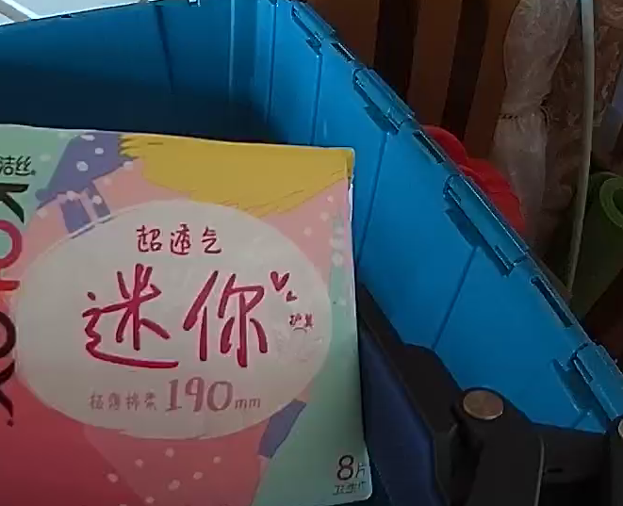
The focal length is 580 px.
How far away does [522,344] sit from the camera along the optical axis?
0.875 feet

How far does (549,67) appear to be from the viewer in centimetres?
91.5

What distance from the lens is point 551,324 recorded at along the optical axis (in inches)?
9.81

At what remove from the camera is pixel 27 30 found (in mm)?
438

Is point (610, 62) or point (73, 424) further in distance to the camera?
point (610, 62)

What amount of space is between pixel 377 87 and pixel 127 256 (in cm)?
30.2

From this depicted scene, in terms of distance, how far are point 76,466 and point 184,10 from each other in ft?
1.585

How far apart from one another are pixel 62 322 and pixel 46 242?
1.4 cm

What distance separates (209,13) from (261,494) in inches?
19.25

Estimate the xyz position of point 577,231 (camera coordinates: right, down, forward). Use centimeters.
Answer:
(55.3, -1.8, 111.0)

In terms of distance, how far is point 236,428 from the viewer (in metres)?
0.099

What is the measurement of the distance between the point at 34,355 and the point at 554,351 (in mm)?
225

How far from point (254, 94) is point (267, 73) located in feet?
0.106

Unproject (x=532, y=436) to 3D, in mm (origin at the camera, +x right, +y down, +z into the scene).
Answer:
(37, 30, 85)

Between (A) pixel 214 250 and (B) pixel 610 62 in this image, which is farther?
(B) pixel 610 62

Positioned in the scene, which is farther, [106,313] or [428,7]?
[428,7]

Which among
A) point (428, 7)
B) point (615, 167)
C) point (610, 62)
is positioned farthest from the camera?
point (615, 167)

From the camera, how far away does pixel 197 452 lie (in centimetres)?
9.6

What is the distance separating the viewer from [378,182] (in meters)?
0.377

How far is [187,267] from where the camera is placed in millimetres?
101

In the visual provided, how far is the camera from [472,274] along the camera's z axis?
298mm

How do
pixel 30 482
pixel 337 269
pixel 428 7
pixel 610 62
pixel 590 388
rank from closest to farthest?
pixel 30 482, pixel 337 269, pixel 590 388, pixel 428 7, pixel 610 62

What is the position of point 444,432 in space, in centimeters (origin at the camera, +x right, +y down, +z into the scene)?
(2.2, 2.8, 8.6)
